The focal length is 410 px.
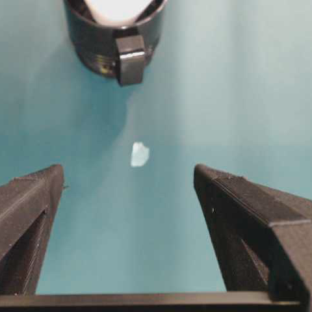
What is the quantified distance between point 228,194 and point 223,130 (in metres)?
0.183

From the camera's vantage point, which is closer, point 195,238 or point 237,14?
point 195,238

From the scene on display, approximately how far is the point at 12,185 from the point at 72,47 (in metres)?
0.216

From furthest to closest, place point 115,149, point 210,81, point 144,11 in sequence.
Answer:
point 210,81
point 115,149
point 144,11

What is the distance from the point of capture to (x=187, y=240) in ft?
0.904

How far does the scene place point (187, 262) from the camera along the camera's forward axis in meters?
0.271

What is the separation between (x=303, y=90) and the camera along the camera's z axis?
325 millimetres

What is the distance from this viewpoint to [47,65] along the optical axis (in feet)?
1.027

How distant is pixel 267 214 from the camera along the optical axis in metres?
0.106

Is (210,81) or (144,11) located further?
(210,81)

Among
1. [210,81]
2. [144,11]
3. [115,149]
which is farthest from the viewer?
[210,81]

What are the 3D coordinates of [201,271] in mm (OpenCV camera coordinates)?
(30, 75, 269)

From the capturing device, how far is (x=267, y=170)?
29.8 centimetres

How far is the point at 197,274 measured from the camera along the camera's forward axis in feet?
0.881

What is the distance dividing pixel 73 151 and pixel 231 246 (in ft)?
0.586

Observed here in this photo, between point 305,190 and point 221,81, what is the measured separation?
101mm

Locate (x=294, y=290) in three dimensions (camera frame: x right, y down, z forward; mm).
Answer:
(30, 29, 92)

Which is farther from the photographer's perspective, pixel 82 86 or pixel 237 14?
pixel 237 14

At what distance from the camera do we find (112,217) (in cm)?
27.6

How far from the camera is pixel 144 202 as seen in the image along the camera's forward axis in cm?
28.2

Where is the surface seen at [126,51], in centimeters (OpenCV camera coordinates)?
(-1.8, -6.3, 24.7)

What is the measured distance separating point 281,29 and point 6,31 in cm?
22.3
